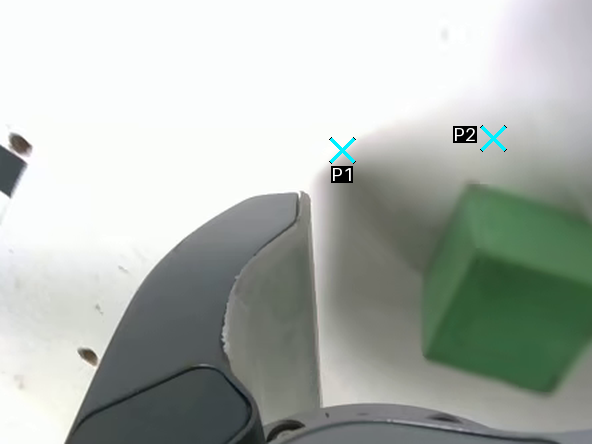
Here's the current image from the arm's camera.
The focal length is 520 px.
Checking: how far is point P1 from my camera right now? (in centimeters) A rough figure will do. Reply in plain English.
Somewhere near 16 cm.
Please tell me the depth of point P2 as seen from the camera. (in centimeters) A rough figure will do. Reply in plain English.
Estimated at 15 cm.
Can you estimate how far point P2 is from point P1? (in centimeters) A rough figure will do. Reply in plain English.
Close to 4 cm.
